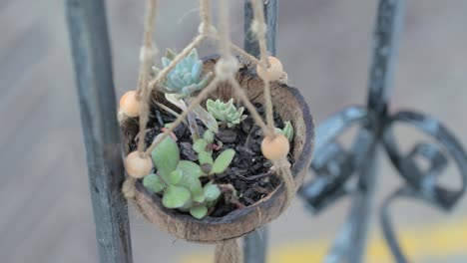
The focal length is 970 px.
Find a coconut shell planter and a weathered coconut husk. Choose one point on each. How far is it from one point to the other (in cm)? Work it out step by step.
Coconut shell planter: pixel (219, 153), depth ≈ 64.6 cm
Weathered coconut husk: pixel (250, 212), depth ≈ 57.1 cm
Gap across the image ≈ 3.8 cm
Depth gap = 64.6 - 57.1 = 7.5 cm
Total distance = √(gap across the image² + depth gap²) = √(3.8² + 7.5²) = 8.4 cm
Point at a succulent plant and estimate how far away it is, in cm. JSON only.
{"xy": [187, 175], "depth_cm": 60.2}
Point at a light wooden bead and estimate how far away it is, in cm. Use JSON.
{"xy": [138, 165], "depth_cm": 56.4}
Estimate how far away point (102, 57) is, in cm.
52.1
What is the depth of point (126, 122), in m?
0.623
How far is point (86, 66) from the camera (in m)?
0.518
